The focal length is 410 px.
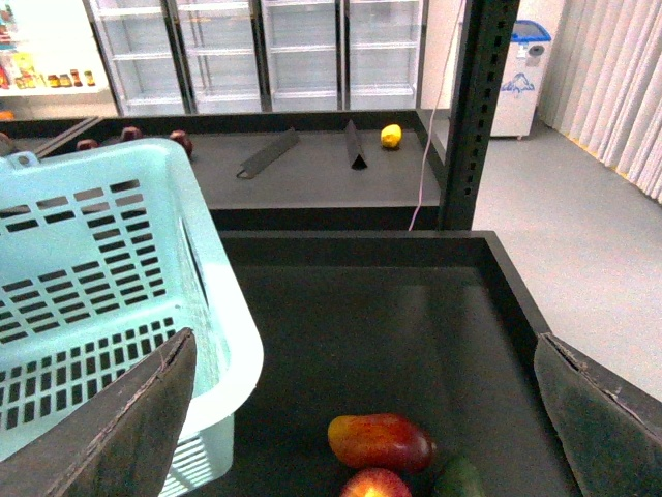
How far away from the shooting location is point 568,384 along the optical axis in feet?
0.284

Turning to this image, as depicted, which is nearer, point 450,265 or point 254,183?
point 450,265

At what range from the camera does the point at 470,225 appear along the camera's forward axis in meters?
0.824

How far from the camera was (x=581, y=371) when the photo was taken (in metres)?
0.083

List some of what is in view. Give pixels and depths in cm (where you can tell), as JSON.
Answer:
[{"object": "red-orange mango", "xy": [382, 442], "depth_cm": 46.5}, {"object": "basket", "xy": [114, 289], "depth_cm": 43.9}, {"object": "dark post", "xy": [477, 114], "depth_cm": 68.9}, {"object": "dark green fruit", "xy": [461, 479], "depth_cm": 42.3}, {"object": "apple", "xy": [374, 485]}]

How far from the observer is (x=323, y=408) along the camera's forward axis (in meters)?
0.547

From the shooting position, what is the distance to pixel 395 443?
0.463m

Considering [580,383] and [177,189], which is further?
[177,189]

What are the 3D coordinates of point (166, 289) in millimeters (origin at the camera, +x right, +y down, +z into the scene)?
(-188, 41, 467)

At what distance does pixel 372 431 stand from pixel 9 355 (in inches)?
15.93

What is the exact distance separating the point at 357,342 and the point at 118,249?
15.12 inches

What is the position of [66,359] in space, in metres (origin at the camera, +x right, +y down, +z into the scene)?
(-0.283, 0.114, 0.437)

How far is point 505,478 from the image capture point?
46.1 cm

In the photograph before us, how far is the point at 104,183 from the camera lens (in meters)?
0.371

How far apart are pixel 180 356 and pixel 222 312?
0.154 meters

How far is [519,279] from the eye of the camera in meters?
0.693

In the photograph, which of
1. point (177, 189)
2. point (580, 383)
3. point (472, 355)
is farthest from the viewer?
point (472, 355)

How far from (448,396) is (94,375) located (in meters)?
0.435
